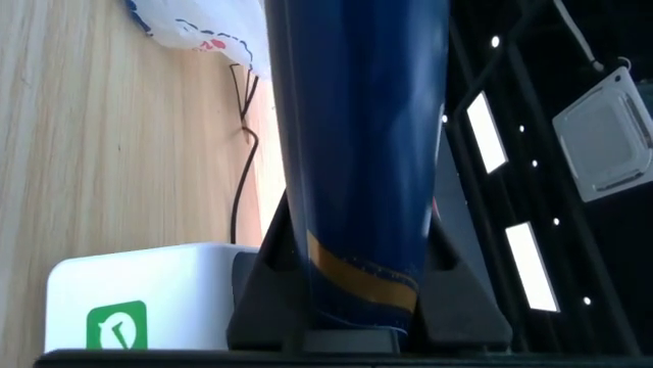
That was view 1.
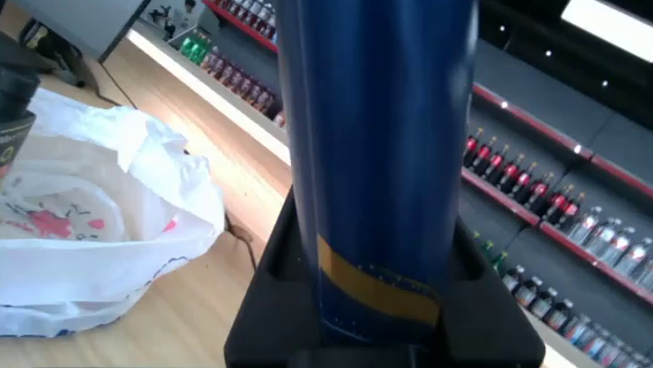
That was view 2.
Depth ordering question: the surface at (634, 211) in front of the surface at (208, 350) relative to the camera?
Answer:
No
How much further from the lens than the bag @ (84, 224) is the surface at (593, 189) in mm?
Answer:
Looks like 1405mm.
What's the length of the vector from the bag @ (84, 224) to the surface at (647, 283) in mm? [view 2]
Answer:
2071mm or so.
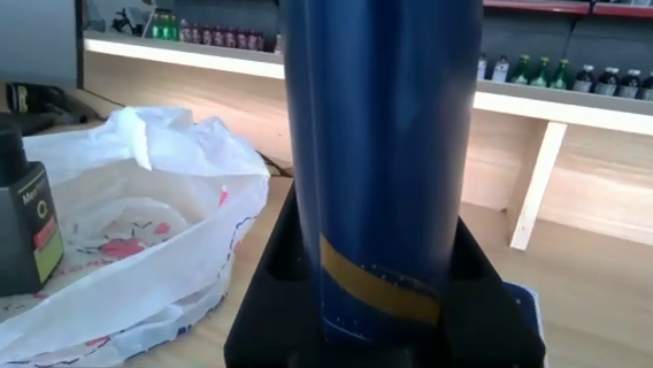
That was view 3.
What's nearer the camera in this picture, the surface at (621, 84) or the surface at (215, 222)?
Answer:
Should be the surface at (215, 222).
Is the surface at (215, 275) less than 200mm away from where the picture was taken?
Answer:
No
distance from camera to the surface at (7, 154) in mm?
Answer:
Looks like 296mm.
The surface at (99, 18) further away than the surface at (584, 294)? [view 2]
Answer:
No
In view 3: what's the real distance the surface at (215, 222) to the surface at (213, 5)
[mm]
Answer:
Somewhere around 2338mm.
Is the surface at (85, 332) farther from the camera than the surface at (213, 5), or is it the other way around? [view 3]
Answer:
The farther one is the surface at (213, 5).
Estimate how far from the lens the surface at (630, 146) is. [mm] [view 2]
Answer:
That's 1783mm.
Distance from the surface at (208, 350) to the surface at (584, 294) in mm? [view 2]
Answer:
Roughly 2063mm.
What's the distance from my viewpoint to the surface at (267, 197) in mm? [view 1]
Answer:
The surface at (267, 197) sits about 460mm away.
